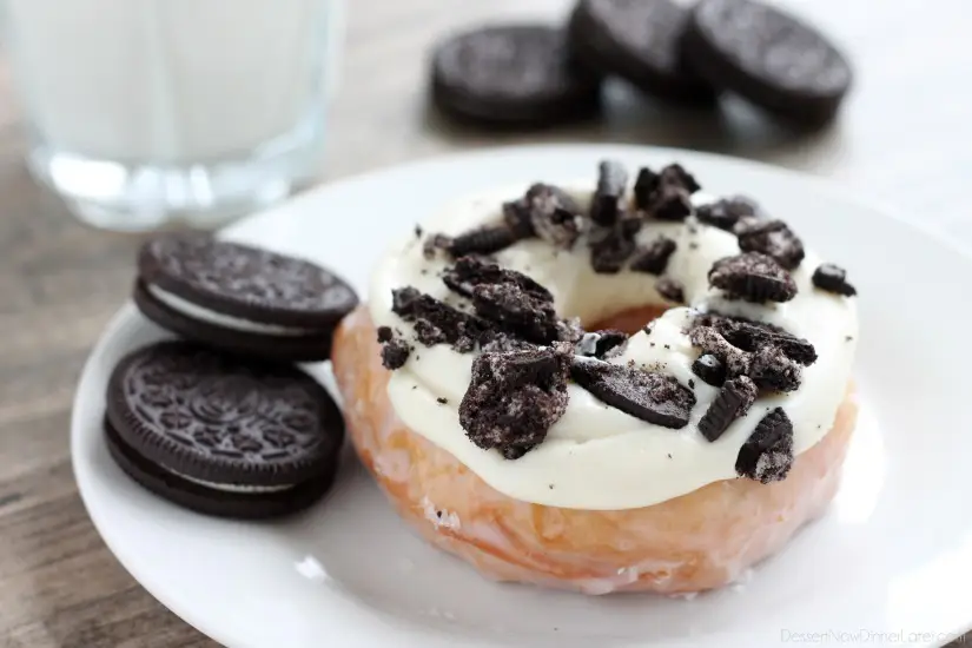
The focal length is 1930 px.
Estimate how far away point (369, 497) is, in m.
0.39
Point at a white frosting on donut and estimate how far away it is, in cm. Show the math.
Location: (593, 427)
Edge pixels: (377, 324), (847, 381)
Apparent span = sqrt((847 - 377)^2 + (381 - 324)^2) = 473 px
Actual span ≈ 8.7 cm
Distance from the camera = focal length * actual span / apparent span = 1930 * 8.7 / 473 = 35.5 cm
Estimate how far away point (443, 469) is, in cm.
35.7
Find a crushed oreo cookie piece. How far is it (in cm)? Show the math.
Location: (636, 391)
Edge pixels: (570, 368), (691, 411)
Apparent span = sqrt((691 - 570)^2 + (411 - 368)^2) = 128 px
Actual span ≈ 2.3 cm
Distance from the camera = focal length * actual span / apparent span = 1930 * 2.3 / 128 = 34.7 cm
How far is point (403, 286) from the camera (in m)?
0.38
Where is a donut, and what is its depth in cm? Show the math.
Location: (603, 383)
Edge pixels: (335, 372), (854, 394)
Apparent span = sqrt((854 - 335)^2 + (394 - 372)^2) = 519 px
Actual span ≈ 9.7 cm
Distance from the camera = focal length * actual span / apparent span = 1930 * 9.7 / 519 = 36.1 cm
